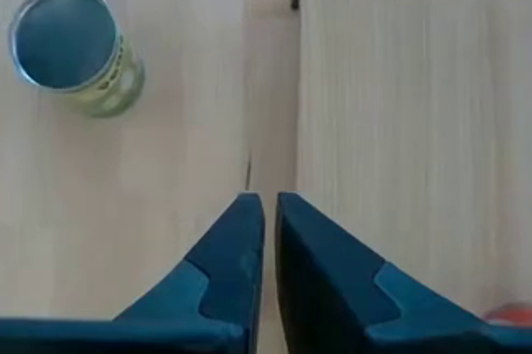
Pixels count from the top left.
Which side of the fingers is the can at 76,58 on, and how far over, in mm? Left 96 mm.
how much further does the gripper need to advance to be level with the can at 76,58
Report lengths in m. Around 0.225 m.
